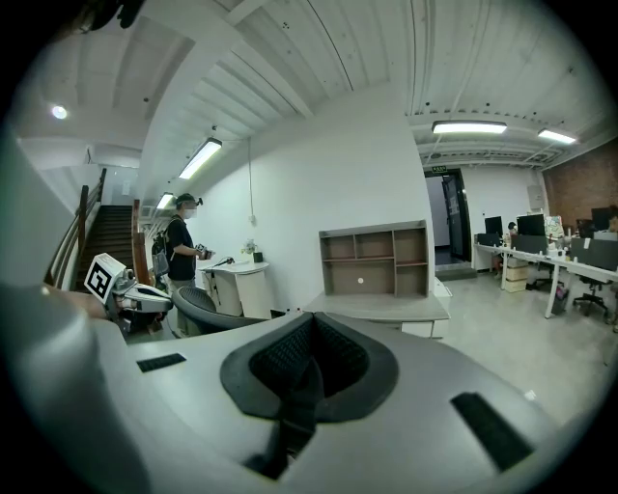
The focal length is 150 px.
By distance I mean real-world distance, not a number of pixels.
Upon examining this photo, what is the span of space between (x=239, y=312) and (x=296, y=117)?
9.099ft

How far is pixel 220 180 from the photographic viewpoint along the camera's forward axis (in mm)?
2357

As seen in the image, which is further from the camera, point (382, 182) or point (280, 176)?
point (280, 176)

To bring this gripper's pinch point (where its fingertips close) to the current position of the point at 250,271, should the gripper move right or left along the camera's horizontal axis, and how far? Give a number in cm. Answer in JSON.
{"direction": "left", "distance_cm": 59.0}

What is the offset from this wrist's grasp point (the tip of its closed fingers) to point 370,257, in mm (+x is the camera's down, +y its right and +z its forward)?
(65, 526, 1115)

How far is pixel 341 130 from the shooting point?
4.245 ft

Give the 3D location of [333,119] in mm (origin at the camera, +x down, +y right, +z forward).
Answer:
(-1380, 250, 1317)

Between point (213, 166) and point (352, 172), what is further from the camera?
point (213, 166)

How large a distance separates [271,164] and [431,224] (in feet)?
6.222

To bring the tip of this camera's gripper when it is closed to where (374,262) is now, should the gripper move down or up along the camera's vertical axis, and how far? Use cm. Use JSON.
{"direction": "down", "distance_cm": 12.0}

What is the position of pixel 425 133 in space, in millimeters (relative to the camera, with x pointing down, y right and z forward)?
(-1845, 1913, 1711)

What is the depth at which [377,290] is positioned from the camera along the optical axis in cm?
124.0

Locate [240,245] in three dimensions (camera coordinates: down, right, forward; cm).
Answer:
(2.9, -107.4, 211.2)

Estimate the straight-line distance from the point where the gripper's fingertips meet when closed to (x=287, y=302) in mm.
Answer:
1805

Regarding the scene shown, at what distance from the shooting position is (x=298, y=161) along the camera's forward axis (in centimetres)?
155.4

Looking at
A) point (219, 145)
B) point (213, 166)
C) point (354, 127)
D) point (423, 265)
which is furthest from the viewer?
point (213, 166)

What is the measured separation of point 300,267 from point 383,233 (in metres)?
0.932

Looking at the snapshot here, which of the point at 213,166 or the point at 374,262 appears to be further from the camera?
the point at 213,166

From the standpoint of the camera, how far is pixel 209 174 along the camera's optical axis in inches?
102.60

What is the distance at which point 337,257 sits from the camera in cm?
139.2

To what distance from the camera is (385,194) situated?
116.4cm

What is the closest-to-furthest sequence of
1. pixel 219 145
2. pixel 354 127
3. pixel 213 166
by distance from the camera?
1. pixel 354 127
2. pixel 219 145
3. pixel 213 166

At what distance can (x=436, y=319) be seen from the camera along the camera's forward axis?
67.5 cm

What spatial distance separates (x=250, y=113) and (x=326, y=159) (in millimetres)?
1300

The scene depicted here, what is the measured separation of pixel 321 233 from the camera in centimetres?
138.0

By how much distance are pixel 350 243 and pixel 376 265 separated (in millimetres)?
311

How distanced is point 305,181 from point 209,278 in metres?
1.714
